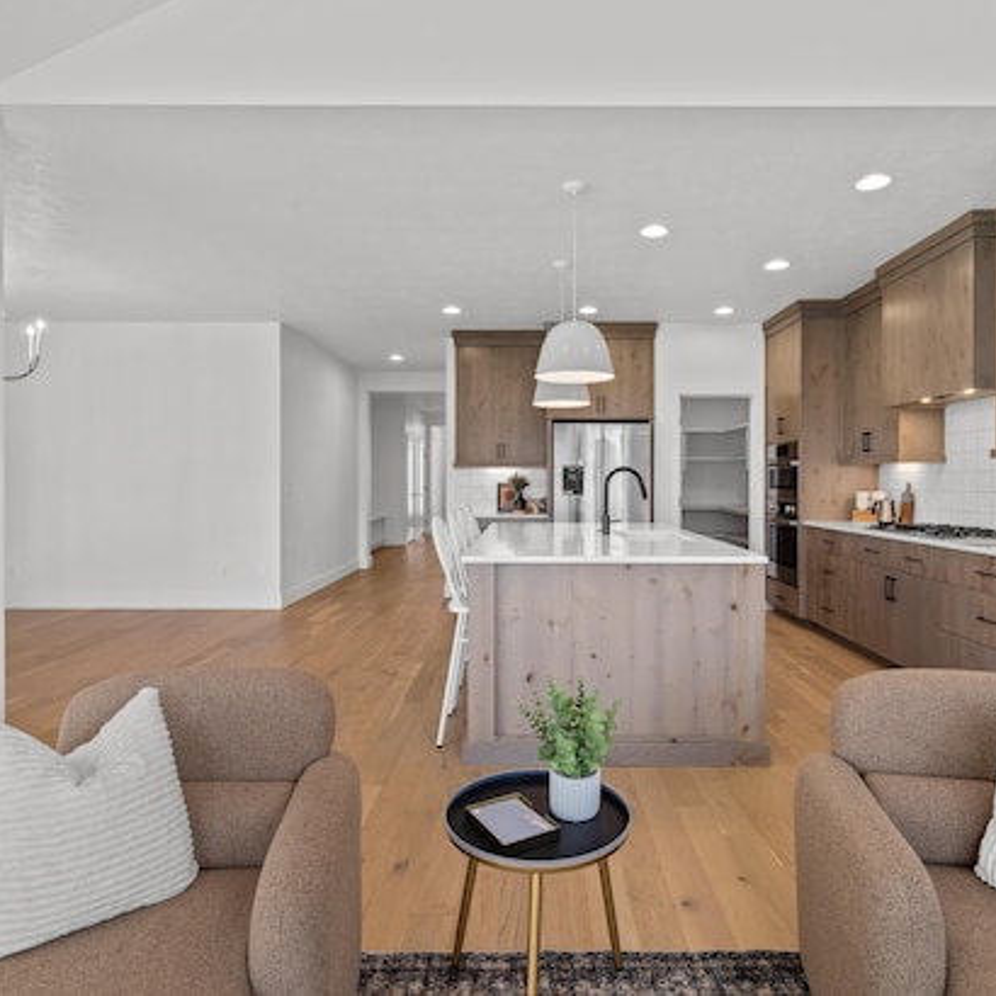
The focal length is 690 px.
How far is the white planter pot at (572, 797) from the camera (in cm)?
150.5
